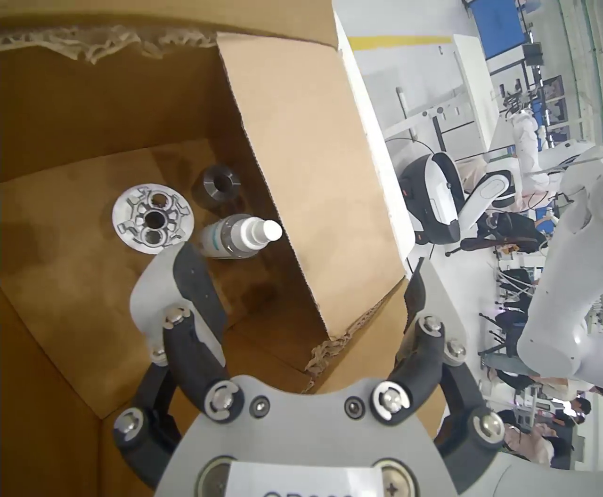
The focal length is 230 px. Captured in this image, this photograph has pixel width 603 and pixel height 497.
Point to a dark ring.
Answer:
[217,185]

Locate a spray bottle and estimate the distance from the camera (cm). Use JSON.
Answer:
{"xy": [235, 235], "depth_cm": 17.9}

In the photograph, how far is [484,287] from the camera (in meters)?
3.370

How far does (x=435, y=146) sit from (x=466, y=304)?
202.4cm

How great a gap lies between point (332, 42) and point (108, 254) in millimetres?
273

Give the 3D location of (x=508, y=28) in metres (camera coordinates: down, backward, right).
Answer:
(-4.857, -4.184, 4.392)

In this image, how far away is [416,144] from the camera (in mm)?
2091

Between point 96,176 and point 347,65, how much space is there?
49.9 cm

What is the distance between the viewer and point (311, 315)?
240mm

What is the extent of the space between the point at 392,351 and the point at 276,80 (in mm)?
240

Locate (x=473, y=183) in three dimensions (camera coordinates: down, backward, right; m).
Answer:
(-0.616, -2.049, 1.544)

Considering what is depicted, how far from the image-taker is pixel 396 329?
216mm

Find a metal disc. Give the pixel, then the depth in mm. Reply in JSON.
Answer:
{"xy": [153, 219], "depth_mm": 194}

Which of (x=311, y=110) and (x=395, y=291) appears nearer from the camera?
(x=311, y=110)

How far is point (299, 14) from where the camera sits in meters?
0.155

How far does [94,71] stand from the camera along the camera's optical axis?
0.108 m

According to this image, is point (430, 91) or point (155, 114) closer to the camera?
point (155, 114)

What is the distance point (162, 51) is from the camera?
0.117 meters

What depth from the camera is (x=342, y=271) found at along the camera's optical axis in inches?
7.48

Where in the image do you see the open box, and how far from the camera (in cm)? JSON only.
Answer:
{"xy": [94, 117], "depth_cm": 14.5}

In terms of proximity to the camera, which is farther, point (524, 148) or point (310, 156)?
point (524, 148)
